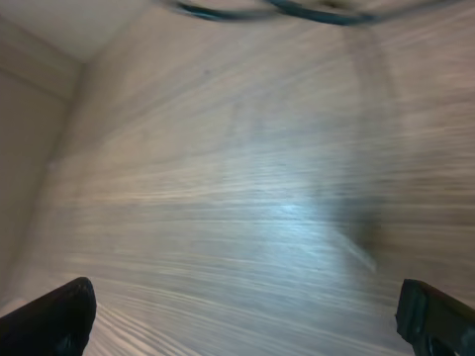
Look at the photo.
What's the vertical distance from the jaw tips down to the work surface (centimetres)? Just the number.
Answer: 10.8
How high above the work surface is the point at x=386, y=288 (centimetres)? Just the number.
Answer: 0.0
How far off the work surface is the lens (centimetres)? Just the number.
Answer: 18.4
